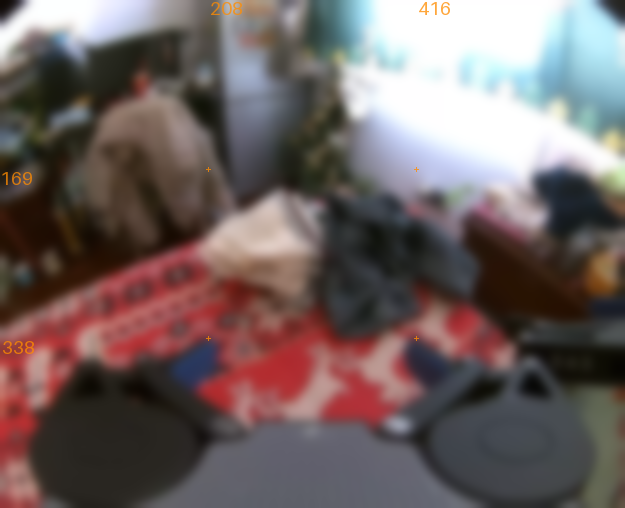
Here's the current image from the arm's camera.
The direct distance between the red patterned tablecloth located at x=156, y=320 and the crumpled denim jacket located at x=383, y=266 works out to 14.4 inches.
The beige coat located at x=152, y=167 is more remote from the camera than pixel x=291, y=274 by 18.7 inches.
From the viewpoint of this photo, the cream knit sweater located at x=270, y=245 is 14.9 inches away.
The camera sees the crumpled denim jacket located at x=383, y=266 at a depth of 17.6 inches.
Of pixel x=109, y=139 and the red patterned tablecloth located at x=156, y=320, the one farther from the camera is pixel x=109, y=139.
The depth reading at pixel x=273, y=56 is 48.7 inches.
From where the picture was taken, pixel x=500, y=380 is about 3.1 inches away.
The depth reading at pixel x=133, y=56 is 46.9 inches.
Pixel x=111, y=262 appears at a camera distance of 49.7 inches.
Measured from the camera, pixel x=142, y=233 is 42.6 inches away.
